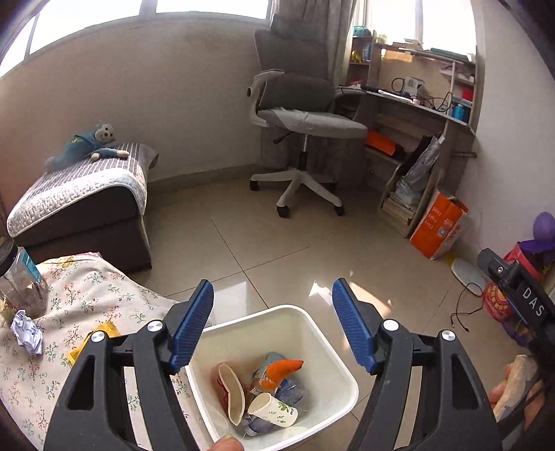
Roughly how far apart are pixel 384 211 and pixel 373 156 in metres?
0.445

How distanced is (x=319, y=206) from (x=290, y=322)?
888mm

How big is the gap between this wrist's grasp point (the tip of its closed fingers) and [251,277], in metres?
0.621

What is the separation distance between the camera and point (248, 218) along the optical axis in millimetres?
1014

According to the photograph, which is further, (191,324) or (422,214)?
(422,214)

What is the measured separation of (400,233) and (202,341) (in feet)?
3.658

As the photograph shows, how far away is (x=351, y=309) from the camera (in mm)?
86

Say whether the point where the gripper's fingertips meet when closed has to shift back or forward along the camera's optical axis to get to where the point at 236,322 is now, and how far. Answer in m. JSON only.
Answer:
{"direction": "forward", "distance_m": 0.188}

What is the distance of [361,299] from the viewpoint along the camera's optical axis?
688 mm

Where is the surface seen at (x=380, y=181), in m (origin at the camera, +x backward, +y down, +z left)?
(-1.423, -0.353, -0.790)

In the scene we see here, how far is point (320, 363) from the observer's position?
313 mm

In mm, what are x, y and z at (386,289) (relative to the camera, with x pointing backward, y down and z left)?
(-725, 233, -437)

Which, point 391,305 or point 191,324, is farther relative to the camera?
point 391,305

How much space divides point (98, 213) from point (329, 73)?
136.9 centimetres

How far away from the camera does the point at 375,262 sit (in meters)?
0.845

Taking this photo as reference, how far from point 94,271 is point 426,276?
1197mm

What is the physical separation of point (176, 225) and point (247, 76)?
919mm

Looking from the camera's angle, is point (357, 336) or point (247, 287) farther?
point (247, 287)

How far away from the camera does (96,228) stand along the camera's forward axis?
486 millimetres

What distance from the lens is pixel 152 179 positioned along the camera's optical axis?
108.0 centimetres

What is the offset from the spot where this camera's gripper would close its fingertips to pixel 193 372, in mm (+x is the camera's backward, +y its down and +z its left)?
(-113, 172, 115)

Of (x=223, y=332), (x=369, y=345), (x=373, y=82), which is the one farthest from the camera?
(x=373, y=82)

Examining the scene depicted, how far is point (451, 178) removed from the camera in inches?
35.09

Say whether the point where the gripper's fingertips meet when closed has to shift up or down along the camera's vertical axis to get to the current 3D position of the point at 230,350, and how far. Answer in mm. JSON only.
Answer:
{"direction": "down", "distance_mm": 194}

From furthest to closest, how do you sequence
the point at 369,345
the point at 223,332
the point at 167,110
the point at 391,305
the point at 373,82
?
1. the point at 373,82
2. the point at 167,110
3. the point at 391,305
4. the point at 223,332
5. the point at 369,345

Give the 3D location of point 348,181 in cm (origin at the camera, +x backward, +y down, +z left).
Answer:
(-142.6, -33.7, -53.0)

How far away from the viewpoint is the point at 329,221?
3.486 ft
